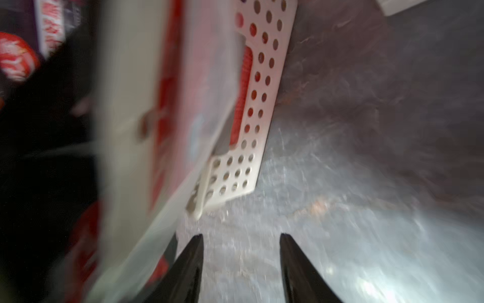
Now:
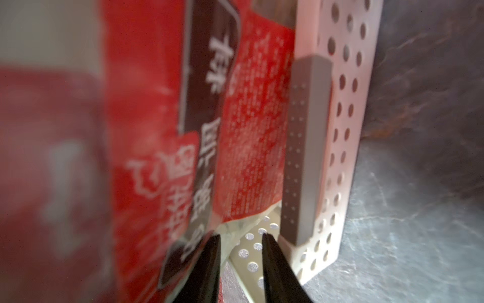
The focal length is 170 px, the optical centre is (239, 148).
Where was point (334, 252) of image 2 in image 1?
[252, 184]
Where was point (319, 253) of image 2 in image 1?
[239, 179]
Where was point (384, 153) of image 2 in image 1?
[286, 114]
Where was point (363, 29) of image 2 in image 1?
[280, 24]
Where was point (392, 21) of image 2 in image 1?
[299, 23]
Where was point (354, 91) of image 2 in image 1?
[271, 67]
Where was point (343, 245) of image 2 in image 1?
[259, 180]
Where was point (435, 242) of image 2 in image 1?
[302, 167]
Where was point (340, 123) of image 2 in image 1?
[259, 87]
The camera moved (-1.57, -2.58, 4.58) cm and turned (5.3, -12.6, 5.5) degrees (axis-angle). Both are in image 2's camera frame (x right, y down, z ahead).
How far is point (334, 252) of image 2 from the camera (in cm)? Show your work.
Same point in image 1: (252, 184)
Lens distortion: small, but non-square pixels can throw off triangulation
Estimated depth ≈ 13.6 cm
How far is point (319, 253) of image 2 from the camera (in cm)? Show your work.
Same point in image 1: (239, 179)
Lens distortion: small, but non-square pixels can throw off triangulation
Estimated depth ≈ 12.1 cm
